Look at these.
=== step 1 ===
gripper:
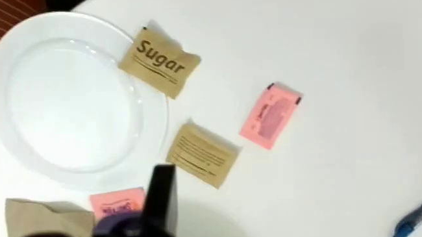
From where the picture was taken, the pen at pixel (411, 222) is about 46 cm away.
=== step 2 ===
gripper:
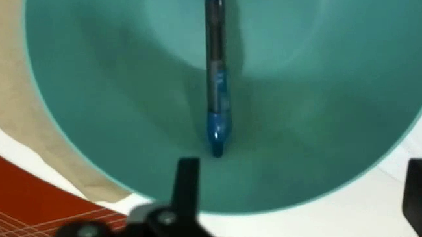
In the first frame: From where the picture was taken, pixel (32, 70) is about 46 cm away.
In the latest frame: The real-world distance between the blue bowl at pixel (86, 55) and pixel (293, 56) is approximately 11 cm.
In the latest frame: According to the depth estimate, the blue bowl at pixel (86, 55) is 22 cm from the camera.
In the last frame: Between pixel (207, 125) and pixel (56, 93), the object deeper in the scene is pixel (207, 125).
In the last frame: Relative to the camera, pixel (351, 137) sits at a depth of 23 cm.
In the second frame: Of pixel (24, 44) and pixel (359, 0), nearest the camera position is pixel (24, 44).
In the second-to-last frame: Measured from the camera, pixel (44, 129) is 48 cm away.
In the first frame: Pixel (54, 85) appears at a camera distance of 46 cm.
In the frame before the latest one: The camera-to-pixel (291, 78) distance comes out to 43 cm.
